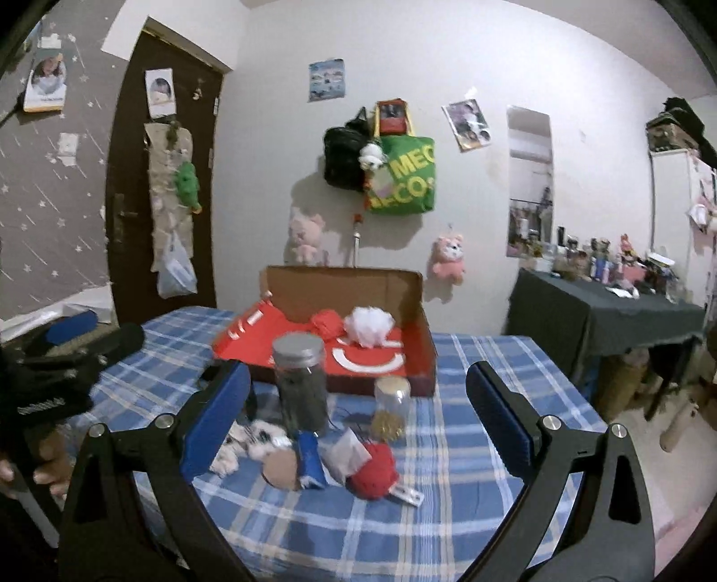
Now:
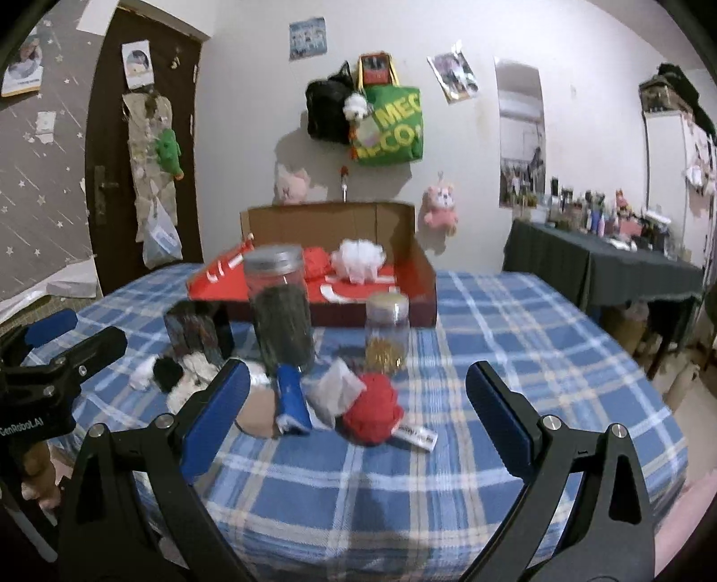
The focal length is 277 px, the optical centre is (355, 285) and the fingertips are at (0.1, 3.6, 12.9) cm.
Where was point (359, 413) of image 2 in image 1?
[364, 476]
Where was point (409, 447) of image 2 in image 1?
[401, 502]
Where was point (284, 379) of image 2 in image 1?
[305, 444]
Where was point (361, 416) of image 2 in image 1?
[366, 478]
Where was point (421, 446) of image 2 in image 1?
[411, 503]
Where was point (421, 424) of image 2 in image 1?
[413, 484]
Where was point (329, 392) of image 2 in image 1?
[340, 457]
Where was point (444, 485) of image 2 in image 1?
[426, 532]
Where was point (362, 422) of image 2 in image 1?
[366, 482]
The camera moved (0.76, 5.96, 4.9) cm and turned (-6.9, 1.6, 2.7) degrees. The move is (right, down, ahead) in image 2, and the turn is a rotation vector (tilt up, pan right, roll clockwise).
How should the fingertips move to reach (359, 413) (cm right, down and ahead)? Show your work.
Same point in image 1: (364, 476)
Lens distortion: too large to triangulate
Estimated depth ≈ 18.9 cm
Right of the camera ≈ 0.3 cm
Down from the camera ≈ 9.5 cm
Offset = (right, down, depth) - fingertips = (0.3, 9.5, 18.9) - (0.1, 3.6, 12.9) = (0.2, 5.9, 6.0) cm
Would the fingertips close on that exact spot? no
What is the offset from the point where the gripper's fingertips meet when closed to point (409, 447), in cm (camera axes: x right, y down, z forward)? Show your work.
Same point in image 1: (401, 502)
Lens distortion: too large to triangulate
Estimated depth ≈ 17.9 cm
Right of the camera ≈ 4.0 cm
Down from the camera ≈ 12.1 cm
Offset = (right, down, depth) - fingertips = (4.0, 12.1, 17.9) - (0.1, 3.6, 12.9) = (3.9, 8.5, 5.0) cm
Would the fingertips close on that exact spot? no
